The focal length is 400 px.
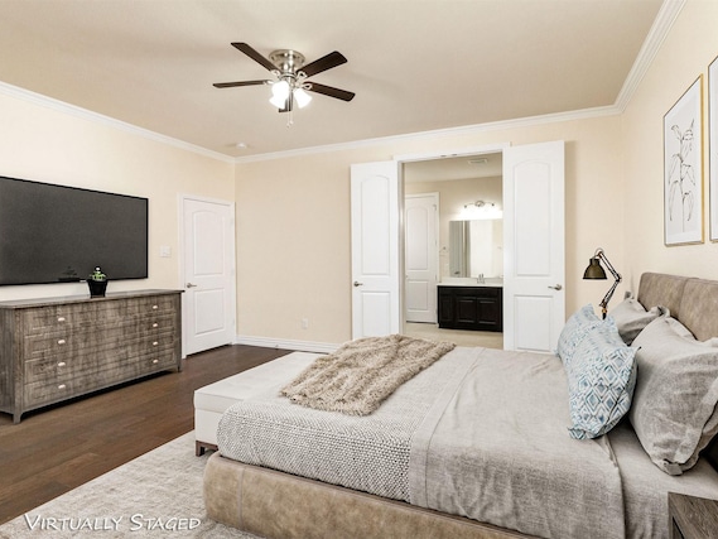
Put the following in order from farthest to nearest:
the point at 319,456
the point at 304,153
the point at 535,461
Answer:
the point at 304,153
the point at 319,456
the point at 535,461

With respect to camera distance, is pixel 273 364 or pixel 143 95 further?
pixel 143 95

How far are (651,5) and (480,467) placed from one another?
2642mm

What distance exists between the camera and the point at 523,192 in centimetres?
403

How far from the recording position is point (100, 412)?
3.25m

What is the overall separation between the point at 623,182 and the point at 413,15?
104 inches

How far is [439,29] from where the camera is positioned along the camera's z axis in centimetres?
251

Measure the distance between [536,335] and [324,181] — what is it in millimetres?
3085

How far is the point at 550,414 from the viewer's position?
5.25ft

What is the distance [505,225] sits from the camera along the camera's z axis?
413 cm

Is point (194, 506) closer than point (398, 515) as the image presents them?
No

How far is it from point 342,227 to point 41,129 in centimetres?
302

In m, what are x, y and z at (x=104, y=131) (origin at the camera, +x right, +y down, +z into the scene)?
(-2.53, -1.37, 4.15)

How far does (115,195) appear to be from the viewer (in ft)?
13.8

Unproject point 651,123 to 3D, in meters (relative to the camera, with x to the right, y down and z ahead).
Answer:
(2.02, -1.01, 2.71)

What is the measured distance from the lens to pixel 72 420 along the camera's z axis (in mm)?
3083

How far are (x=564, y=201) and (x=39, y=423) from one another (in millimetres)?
4788

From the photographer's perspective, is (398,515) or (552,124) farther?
(552,124)

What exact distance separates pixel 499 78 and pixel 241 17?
1.96 m

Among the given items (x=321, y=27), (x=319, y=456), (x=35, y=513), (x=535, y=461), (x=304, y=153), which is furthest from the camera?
(x=304, y=153)

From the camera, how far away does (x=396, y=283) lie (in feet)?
15.2

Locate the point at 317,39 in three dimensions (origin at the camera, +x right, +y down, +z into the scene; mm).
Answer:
(-267, -1499, 2657)

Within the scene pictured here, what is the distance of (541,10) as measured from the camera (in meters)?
2.30
